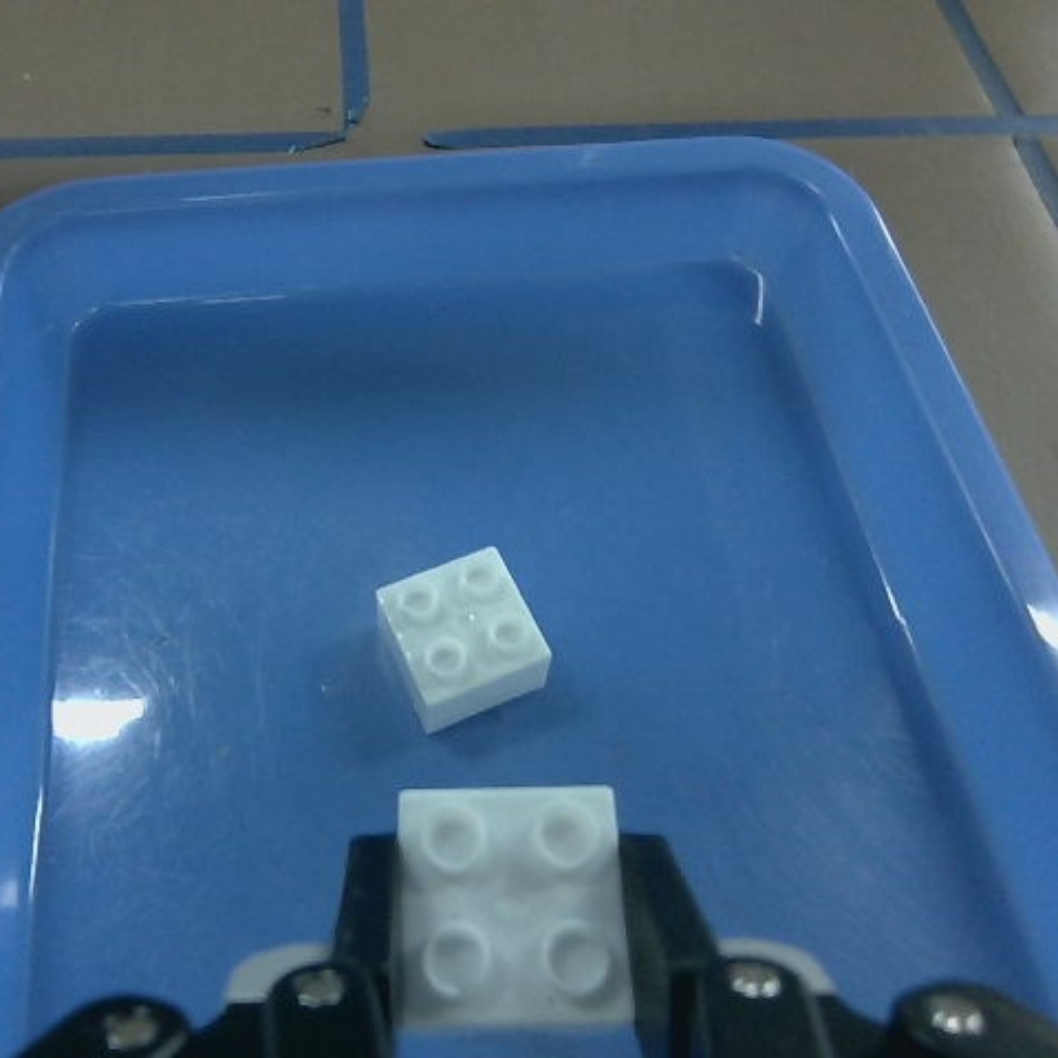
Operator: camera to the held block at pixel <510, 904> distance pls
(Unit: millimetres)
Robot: 140
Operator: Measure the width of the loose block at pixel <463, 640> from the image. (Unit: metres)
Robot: 0.033
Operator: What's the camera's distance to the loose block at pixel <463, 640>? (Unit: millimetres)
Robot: 237
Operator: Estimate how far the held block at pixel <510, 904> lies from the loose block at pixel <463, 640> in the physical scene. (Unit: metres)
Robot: 0.100
